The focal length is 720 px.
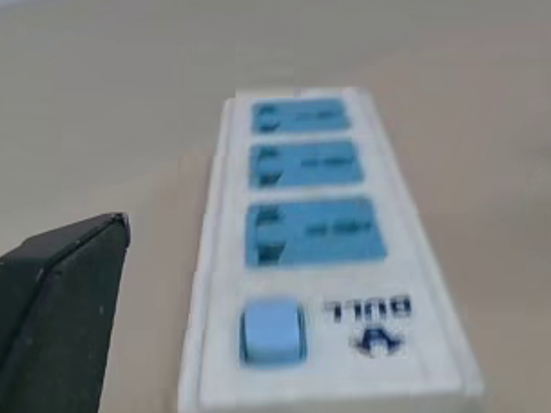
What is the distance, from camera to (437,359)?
13.4cm

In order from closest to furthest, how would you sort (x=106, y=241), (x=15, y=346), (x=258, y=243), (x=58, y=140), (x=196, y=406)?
1. (x=15, y=346)
2. (x=106, y=241)
3. (x=196, y=406)
4. (x=258, y=243)
5. (x=58, y=140)

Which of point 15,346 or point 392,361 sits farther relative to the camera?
point 392,361

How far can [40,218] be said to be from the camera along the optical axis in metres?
0.273

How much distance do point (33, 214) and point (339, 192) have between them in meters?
0.136

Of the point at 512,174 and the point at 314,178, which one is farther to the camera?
the point at 512,174

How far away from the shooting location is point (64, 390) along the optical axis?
0.078 metres

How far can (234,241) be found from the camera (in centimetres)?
18.0

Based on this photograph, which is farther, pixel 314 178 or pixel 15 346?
pixel 314 178

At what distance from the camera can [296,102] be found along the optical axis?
0.260m

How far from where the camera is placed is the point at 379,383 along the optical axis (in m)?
0.130

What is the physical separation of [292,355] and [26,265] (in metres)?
0.070

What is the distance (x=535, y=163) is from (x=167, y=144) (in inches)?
6.36

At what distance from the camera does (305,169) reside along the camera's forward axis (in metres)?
0.212

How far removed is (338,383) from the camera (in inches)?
5.14

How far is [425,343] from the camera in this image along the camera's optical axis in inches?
5.44

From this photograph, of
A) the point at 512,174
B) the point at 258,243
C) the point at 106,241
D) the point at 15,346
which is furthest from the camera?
the point at 512,174

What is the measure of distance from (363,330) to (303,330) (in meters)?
0.012

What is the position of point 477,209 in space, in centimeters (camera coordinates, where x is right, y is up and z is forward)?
(7.4, -0.1, 26.0)

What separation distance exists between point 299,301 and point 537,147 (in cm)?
19.2

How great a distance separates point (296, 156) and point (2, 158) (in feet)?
0.556

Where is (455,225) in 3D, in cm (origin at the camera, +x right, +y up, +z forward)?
(6.4, -0.7, 25.3)

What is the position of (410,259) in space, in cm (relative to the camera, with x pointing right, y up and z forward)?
(3.1, -1.2, 16.5)
